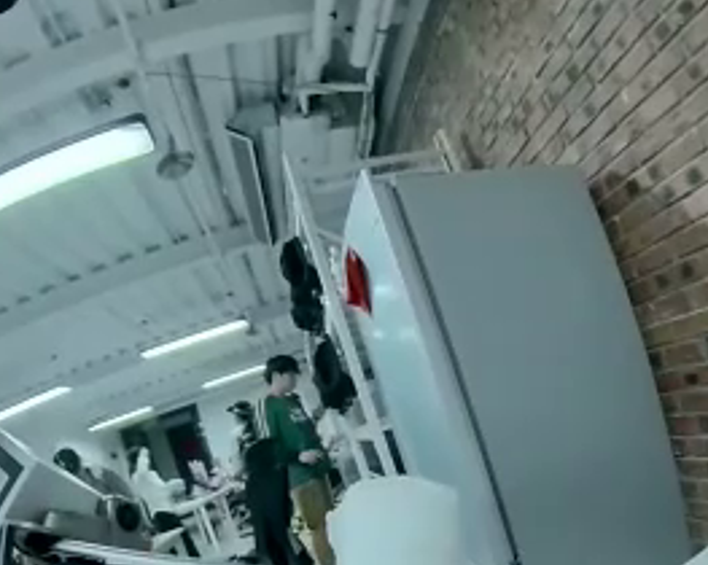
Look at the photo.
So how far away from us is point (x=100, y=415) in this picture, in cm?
about 362.2 cm
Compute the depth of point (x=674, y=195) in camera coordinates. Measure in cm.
about 81.4 cm
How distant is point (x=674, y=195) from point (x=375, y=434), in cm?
about 105.5 cm
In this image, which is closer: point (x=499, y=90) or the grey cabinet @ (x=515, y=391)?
the grey cabinet @ (x=515, y=391)
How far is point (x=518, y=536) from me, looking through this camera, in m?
about 0.650 m
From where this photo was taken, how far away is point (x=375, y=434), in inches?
about 47.9 in
